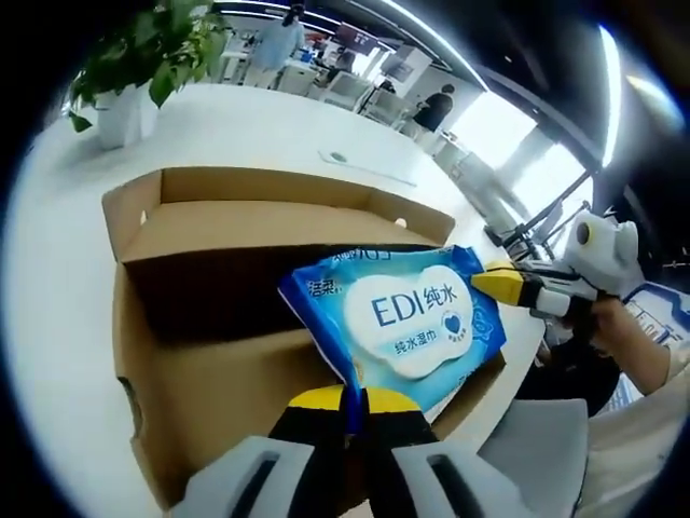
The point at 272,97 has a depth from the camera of 55.1 cm.
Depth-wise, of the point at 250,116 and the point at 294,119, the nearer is the point at 250,116.
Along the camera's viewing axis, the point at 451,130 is 393.5 cm out.
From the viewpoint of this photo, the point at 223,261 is 12.0 cm away.
